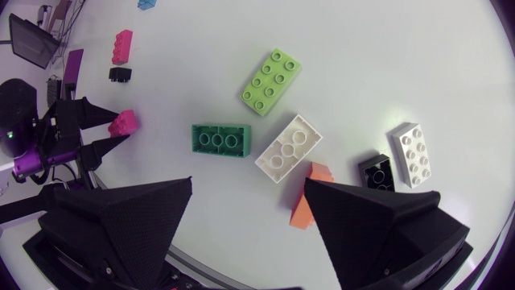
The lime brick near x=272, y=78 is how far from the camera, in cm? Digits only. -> 17
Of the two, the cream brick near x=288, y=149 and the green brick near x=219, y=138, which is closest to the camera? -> cream brick
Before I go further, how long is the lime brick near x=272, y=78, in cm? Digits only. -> 6
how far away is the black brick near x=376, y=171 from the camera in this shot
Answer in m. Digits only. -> 0.14
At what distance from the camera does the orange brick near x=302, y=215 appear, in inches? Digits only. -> 6
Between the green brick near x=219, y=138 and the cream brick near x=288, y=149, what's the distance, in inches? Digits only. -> 3
